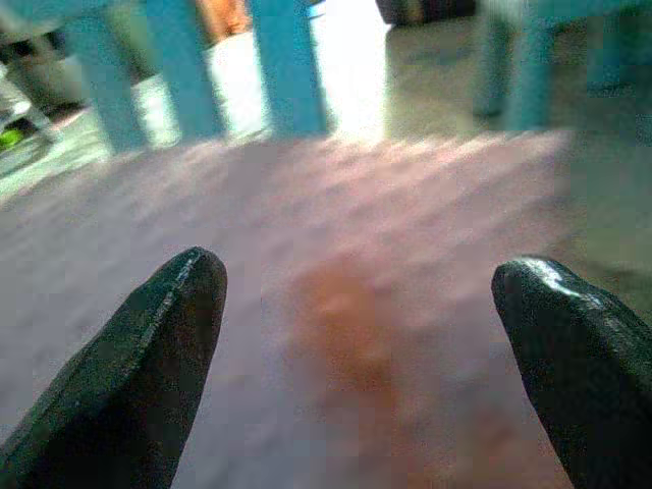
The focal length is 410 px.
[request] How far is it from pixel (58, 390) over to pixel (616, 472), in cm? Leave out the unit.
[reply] 9
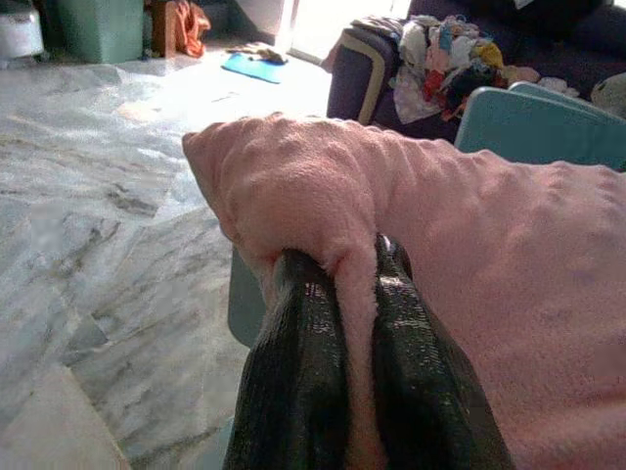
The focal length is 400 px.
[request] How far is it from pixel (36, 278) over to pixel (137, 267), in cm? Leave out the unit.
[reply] 24
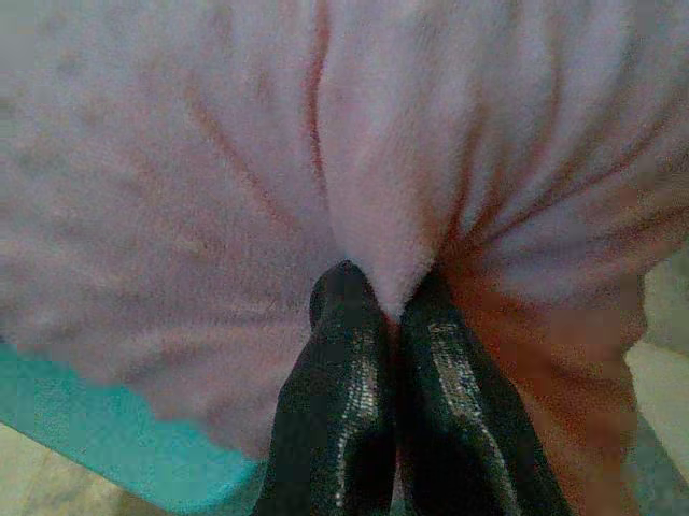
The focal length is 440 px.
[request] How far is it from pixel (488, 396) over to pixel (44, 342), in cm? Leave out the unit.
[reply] 12
